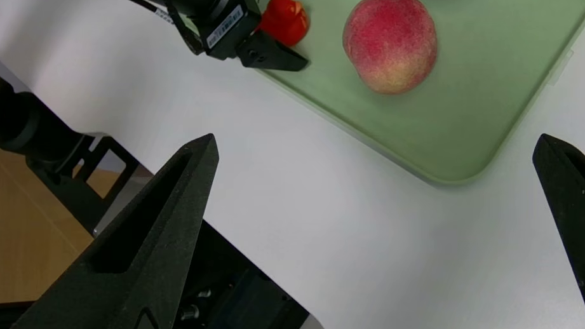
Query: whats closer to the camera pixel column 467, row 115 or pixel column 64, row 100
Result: Pixel column 467, row 115
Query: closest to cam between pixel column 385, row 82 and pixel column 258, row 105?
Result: Pixel column 385, row 82
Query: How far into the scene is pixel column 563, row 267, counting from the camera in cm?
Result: Around 26.3 cm
